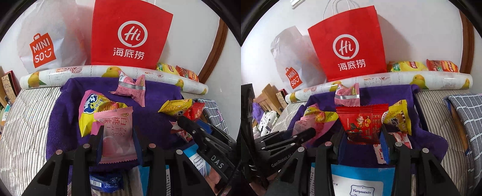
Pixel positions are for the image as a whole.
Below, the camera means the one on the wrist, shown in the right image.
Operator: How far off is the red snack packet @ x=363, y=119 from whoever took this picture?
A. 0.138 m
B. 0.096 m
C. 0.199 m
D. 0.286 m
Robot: B
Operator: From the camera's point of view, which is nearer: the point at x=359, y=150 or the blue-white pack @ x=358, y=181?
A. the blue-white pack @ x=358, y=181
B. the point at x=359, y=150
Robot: A
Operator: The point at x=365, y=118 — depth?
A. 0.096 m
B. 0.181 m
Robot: A
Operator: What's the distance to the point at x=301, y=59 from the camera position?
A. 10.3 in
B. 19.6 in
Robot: A
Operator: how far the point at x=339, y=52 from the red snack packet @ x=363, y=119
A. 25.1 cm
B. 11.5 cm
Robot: A
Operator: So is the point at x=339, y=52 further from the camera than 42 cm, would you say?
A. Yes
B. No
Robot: B
